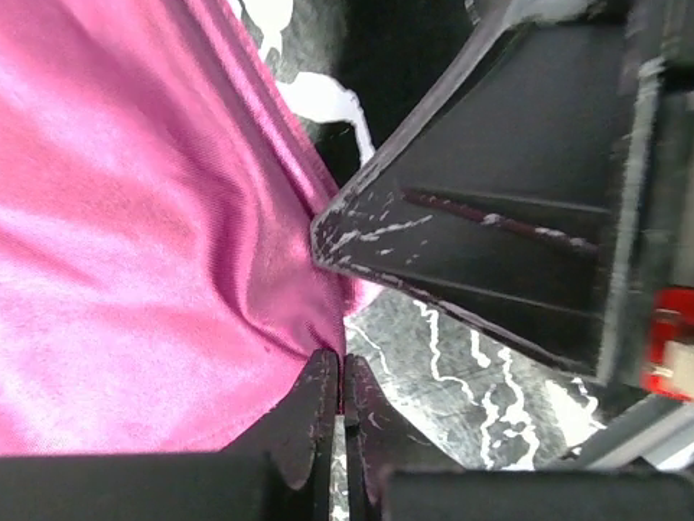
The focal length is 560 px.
Query: Could you check if pixel (587, 171) is closer to the camera than 21 cm?
Result: yep
Query: the depth at pixel (642, 272)?
Result: Pixel (642, 272) lies at roughly 8.5 cm from the camera.
Query: camera to pixel (156, 192) distance pls
Result: From where the picture was taken, pixel (156, 192) is about 14.6 cm away.
Query: If I'm looking through this camera, how far away is pixel (98, 300)?
Result: Relative to the camera, pixel (98, 300) sits at a depth of 15.2 cm.
Query: How far from the camera would you say pixel (130, 72) is?
Result: By my estimate, pixel (130, 72) is 13.9 cm from the camera.
Query: Report the depth value at pixel (42, 502).
Result: In camera coordinates, pixel (42, 502) has a depth of 3.1 cm.
Query: Give the depth of pixel (649, 282) relative to the camera.
Result: Measured from the camera, pixel (649, 282) is 8.5 cm away.
